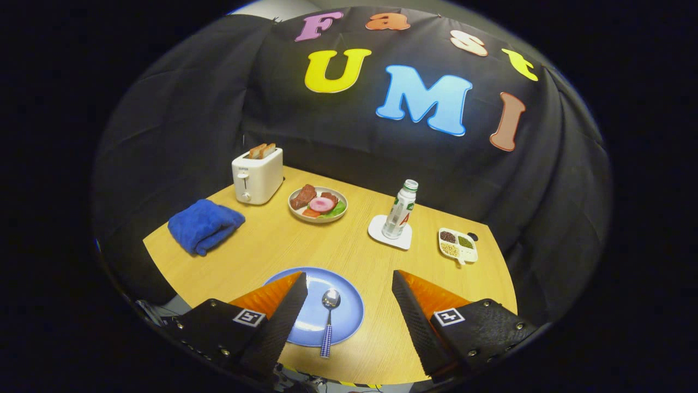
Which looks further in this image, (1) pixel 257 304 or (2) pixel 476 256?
(2) pixel 476 256

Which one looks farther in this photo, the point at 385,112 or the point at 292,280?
the point at 385,112

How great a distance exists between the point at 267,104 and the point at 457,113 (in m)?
0.761

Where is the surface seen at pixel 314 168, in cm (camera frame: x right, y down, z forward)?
(-16.1, -16.8, 71.8)

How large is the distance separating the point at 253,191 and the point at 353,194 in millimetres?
342

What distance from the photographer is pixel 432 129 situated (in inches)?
20.48

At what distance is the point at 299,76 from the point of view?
51.4cm

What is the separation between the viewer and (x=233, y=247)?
1.123 feet

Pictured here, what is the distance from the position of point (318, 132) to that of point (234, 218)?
18.44 inches

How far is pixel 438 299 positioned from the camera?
0.089 meters

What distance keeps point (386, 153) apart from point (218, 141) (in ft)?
2.600

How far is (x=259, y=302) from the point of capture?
0.082m

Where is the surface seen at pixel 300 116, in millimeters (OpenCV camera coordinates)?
(-212, -397, 610)

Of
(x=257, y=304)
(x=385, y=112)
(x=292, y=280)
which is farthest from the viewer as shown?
(x=385, y=112)

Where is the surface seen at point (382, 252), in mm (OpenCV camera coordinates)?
(72, 140, 428)

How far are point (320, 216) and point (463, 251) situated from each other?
0.438m

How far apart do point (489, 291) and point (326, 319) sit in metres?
0.432

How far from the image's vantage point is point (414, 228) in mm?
534

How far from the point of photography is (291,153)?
2.317 ft

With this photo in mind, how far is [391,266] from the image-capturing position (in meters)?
0.392

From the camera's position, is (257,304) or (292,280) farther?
(292,280)

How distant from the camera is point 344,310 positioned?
273 millimetres

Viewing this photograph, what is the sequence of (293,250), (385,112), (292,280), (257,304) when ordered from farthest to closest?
(385,112) > (293,250) > (292,280) > (257,304)
